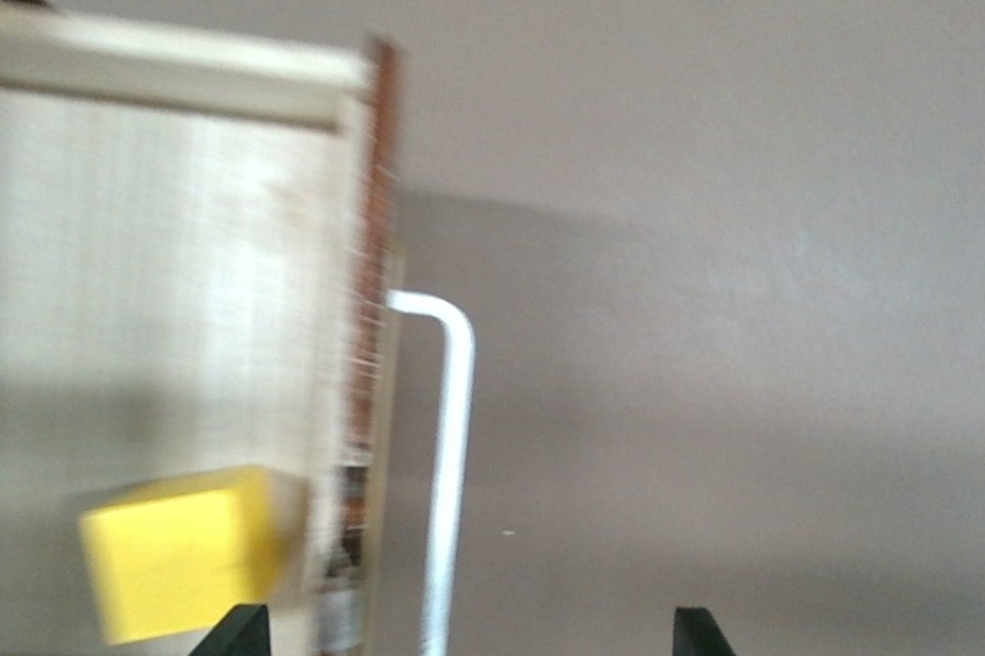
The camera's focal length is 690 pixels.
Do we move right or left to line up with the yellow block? Left.
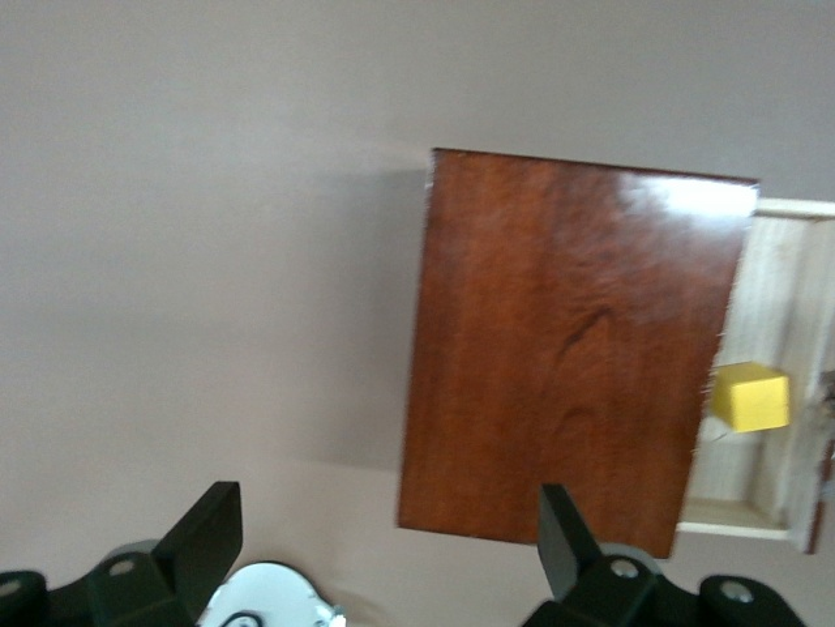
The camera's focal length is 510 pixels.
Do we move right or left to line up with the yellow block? Right.
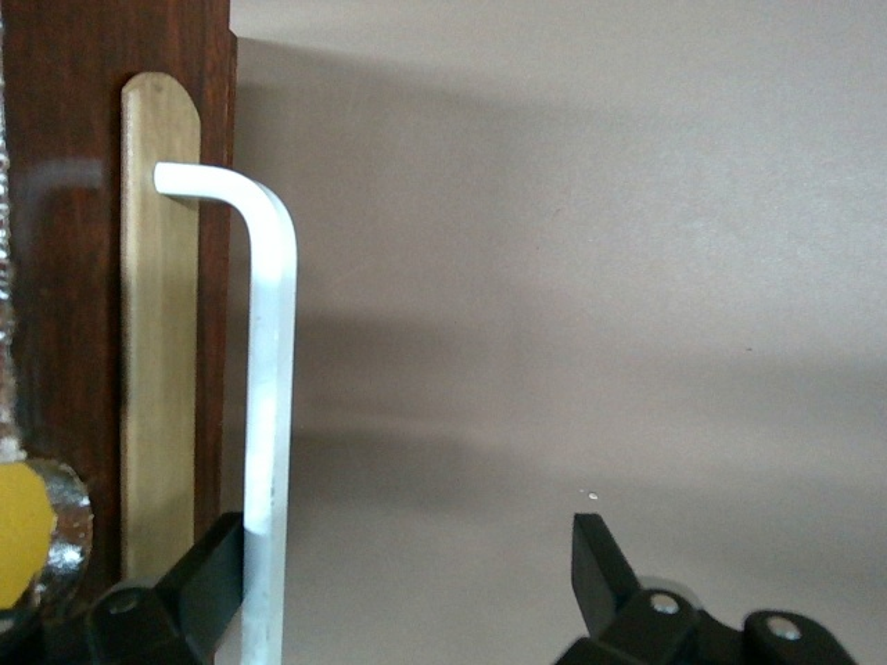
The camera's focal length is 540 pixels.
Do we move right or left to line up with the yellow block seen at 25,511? Left.
